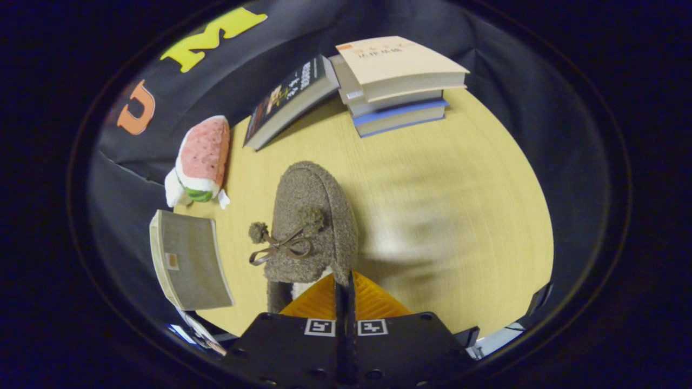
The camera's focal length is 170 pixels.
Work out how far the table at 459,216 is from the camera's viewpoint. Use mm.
Approximately 200 millimeters.
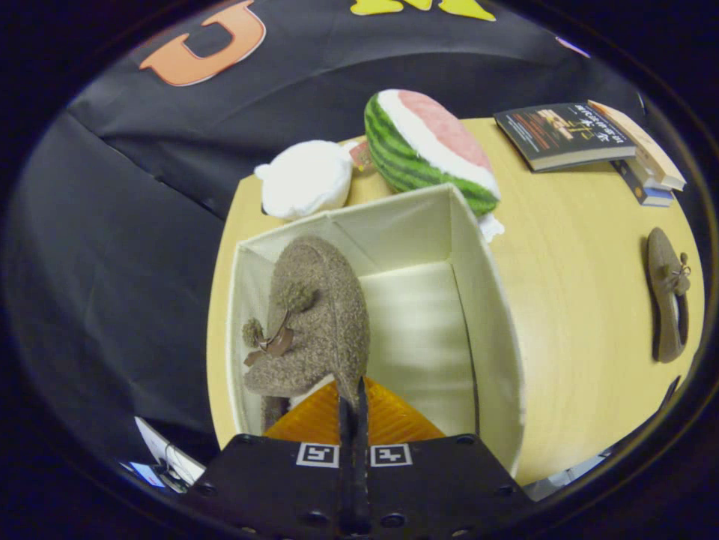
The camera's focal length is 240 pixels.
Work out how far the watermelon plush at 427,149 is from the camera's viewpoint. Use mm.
Approximately 235 millimeters.
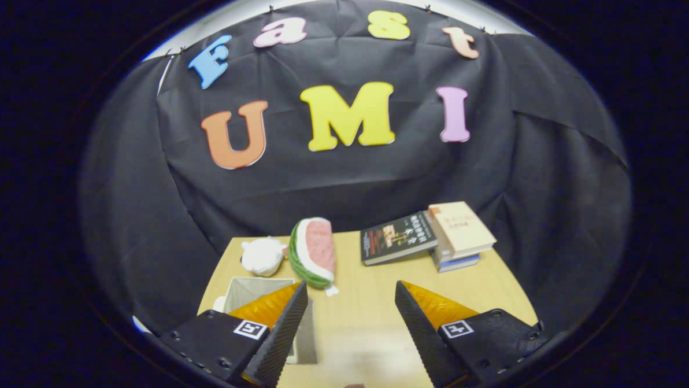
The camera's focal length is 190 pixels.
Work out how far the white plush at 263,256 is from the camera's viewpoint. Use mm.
Approximately 553 millimeters.
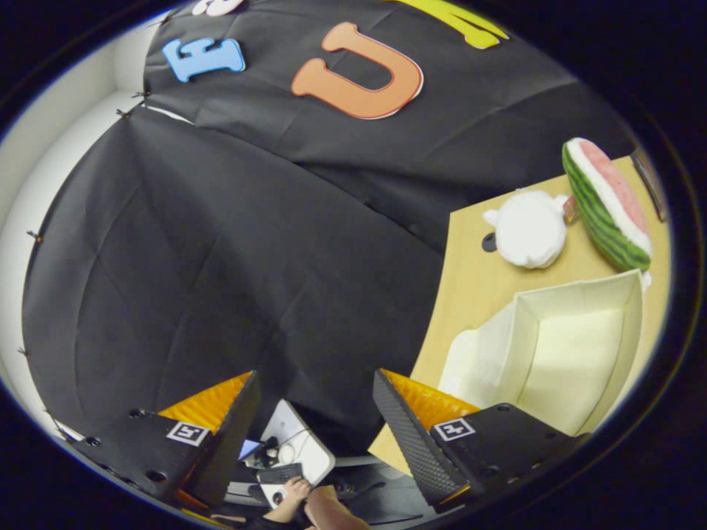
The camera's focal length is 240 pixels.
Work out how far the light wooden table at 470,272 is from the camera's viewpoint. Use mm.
Approximately 562 millimeters.
